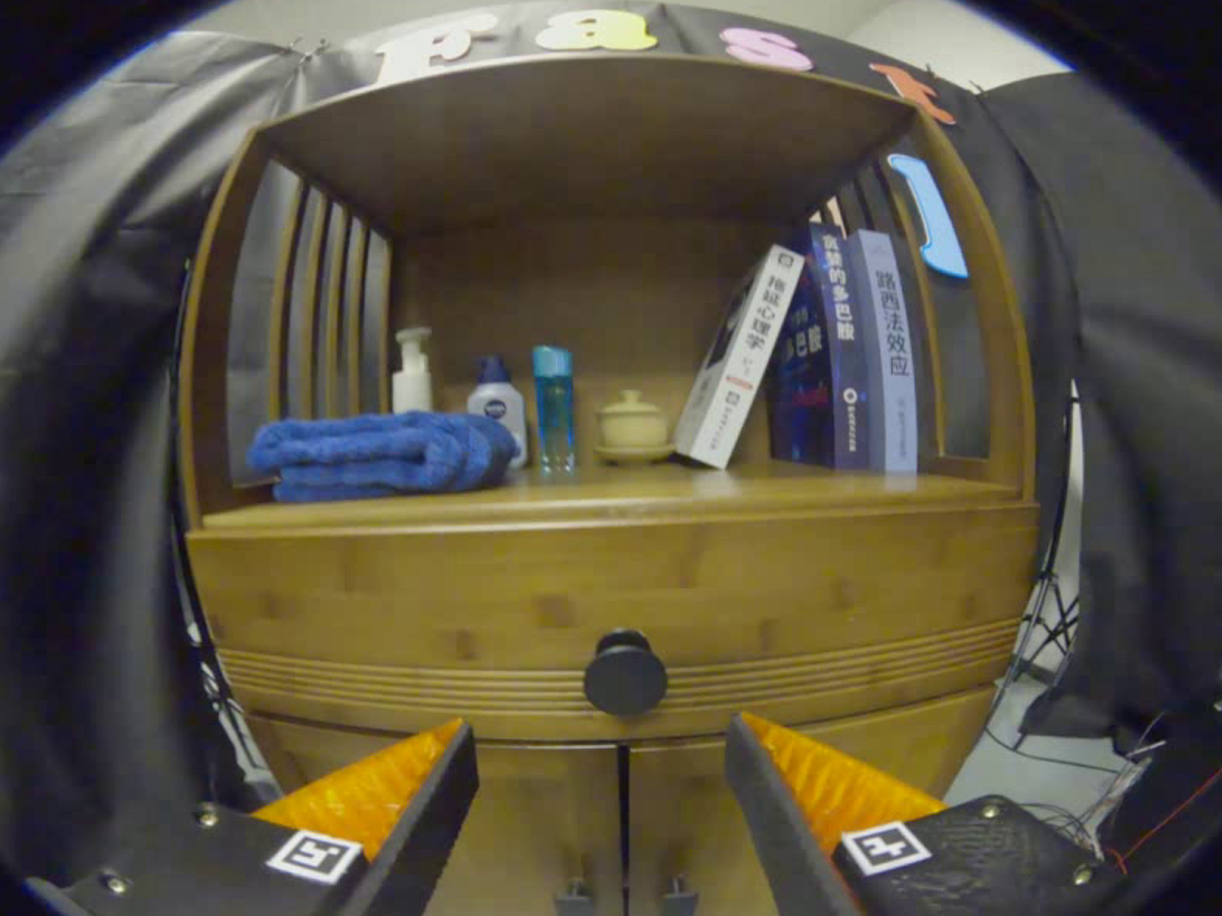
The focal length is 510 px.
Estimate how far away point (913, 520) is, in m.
0.24
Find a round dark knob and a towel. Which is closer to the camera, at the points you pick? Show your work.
Round dark knob: at (624, 671), depth ~ 23.4 cm
Towel: at (410, 454), depth ~ 30.4 cm
Compare the depths: 23.4 < 30.4
Answer: round dark knob
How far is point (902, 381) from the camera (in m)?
0.36
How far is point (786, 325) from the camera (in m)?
0.46
